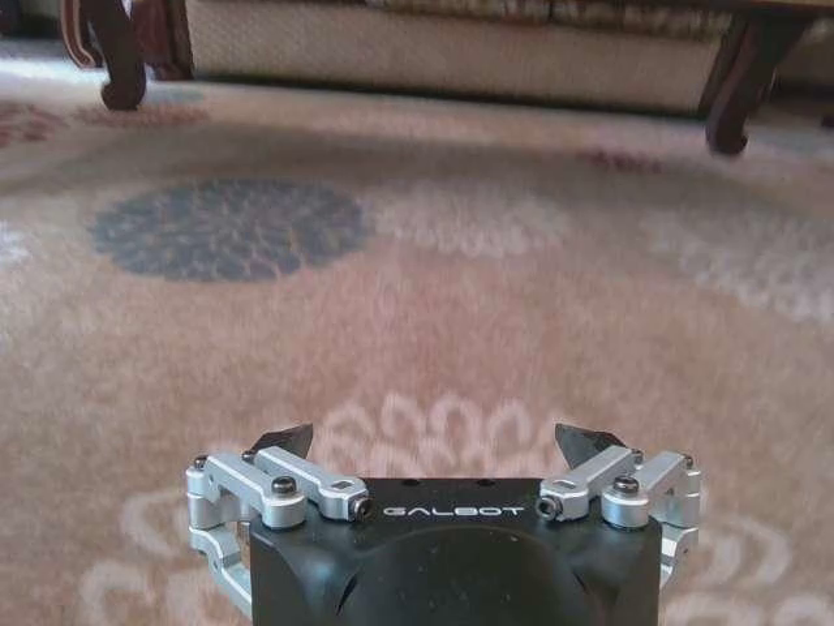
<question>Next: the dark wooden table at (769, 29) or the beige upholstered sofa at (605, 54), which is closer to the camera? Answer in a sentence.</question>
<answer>Of the dark wooden table at (769, 29) and the beige upholstered sofa at (605, 54), the camera is closer to the dark wooden table.</answer>
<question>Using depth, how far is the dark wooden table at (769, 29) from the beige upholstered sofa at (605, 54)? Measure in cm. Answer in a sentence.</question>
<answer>The dark wooden table at (769, 29) and the beige upholstered sofa at (605, 54) are 48.2 cm apart.</answer>
